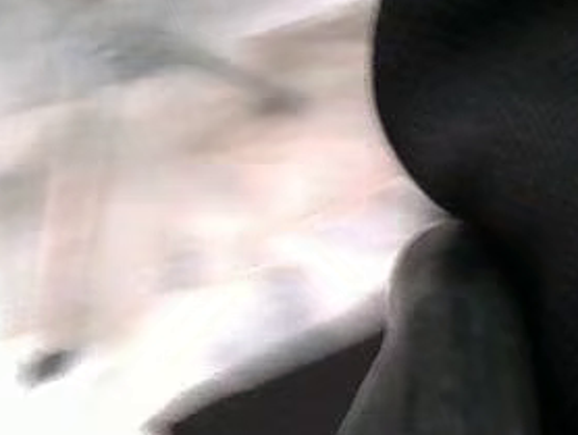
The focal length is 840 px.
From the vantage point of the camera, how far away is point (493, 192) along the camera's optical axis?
67mm

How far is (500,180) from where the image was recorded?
0.067 meters

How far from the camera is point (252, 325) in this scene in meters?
0.943

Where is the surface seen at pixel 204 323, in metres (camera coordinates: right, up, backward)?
(-0.090, -0.118, -0.949)

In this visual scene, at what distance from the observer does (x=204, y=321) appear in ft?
3.118

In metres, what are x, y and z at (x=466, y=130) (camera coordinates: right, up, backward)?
(0.015, 0.007, -0.070)

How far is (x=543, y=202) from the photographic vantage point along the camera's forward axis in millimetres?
63

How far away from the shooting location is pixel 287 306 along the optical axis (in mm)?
953

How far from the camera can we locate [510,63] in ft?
0.226

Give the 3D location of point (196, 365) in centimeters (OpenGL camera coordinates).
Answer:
(-9.6, -16.0, -92.2)

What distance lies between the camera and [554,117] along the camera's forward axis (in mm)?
65

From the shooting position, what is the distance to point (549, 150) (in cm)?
6.4

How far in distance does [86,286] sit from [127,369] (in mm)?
116

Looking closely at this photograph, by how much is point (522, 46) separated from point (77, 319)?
93.6 cm

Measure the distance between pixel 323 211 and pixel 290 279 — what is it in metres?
0.103
